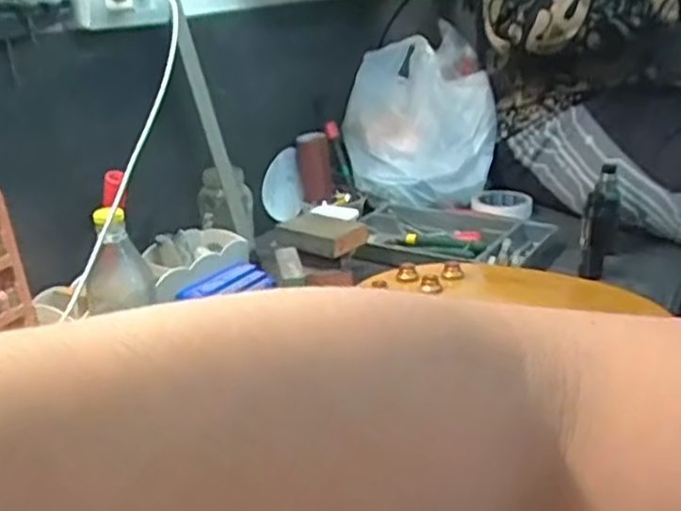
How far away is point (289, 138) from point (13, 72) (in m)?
0.48

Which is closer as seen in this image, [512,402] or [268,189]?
[512,402]

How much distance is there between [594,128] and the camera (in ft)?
3.38

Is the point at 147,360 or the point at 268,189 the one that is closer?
the point at 147,360

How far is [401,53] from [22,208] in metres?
0.74

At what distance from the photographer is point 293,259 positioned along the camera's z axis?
2.673ft

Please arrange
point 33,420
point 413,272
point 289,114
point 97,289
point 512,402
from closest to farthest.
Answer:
point 33,420
point 512,402
point 97,289
point 413,272
point 289,114

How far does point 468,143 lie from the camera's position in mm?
1190

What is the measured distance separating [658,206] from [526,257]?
21.7 centimetres

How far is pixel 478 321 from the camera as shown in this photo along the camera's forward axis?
8.53 inches

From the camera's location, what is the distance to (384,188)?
115.2 centimetres

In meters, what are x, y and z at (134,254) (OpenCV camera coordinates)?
(-0.201, -0.001, 0.699)

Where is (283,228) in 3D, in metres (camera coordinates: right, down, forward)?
(-0.073, -0.035, 0.923)

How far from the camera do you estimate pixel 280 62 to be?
1058 mm

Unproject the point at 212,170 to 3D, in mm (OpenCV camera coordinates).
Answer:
(-168, -112, 940)

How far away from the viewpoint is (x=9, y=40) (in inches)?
28.31

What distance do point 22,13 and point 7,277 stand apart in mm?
267

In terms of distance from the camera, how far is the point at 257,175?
1.16 meters

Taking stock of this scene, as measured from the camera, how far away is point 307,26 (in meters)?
1.09

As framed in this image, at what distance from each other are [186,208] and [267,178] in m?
0.21

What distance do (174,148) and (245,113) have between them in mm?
202

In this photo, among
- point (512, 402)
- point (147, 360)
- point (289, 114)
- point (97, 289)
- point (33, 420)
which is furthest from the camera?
point (289, 114)
